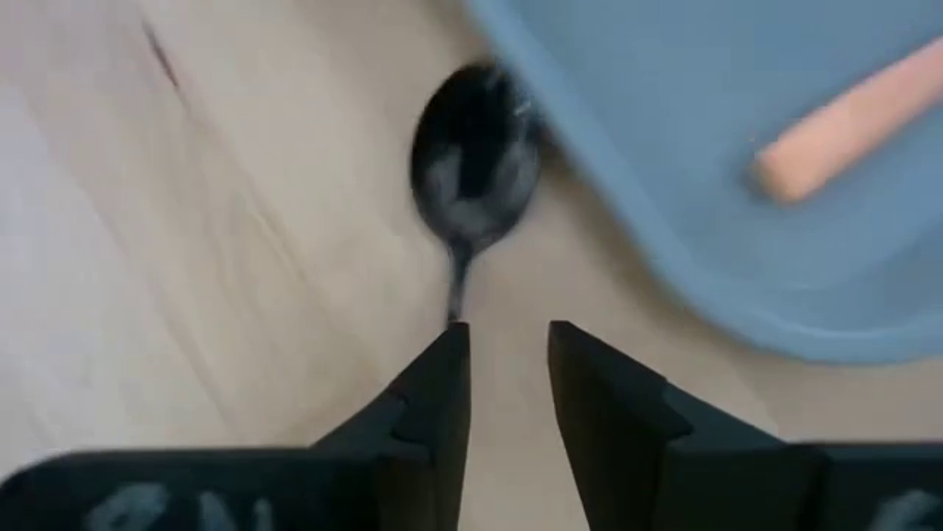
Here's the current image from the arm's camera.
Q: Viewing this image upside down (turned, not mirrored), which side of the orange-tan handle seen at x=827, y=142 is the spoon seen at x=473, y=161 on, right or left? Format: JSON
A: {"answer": "right"}
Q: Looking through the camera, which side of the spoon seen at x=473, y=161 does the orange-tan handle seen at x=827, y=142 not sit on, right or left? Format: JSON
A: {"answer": "left"}
